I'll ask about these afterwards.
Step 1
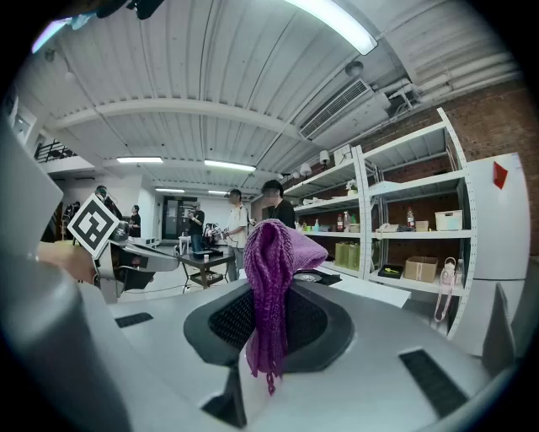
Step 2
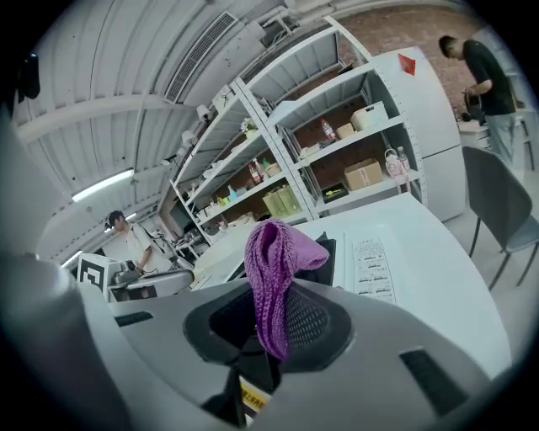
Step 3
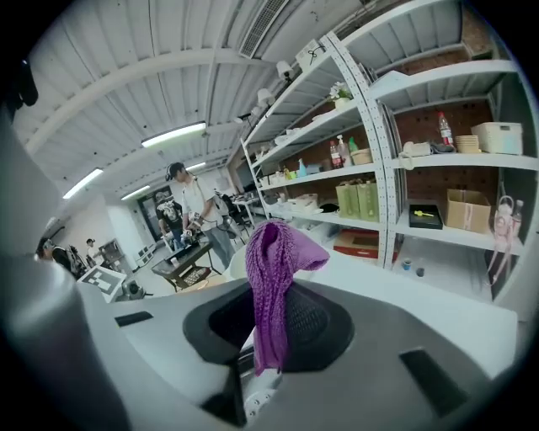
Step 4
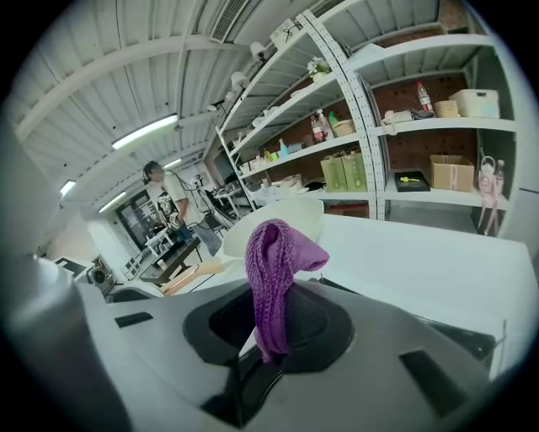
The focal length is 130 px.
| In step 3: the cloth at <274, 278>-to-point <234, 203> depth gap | 4.05 metres |
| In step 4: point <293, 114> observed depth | 1.13 metres |
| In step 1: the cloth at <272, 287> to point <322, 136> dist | 2.38 metres |
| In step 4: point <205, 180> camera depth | 5.34 metres |
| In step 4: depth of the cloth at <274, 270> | 0.08 metres |
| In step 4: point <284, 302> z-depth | 0.08 metres |
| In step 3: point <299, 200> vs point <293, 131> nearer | point <293, 131> |
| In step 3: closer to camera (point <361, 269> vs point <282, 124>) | point <361, 269> |
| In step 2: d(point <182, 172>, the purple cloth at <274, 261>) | 2.20 metres |
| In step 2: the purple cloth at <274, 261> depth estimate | 0.09 metres |
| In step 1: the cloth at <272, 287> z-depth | 0.08 metres |
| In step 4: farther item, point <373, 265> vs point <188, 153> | point <188, 153> |
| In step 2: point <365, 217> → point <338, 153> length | 1.33 metres |
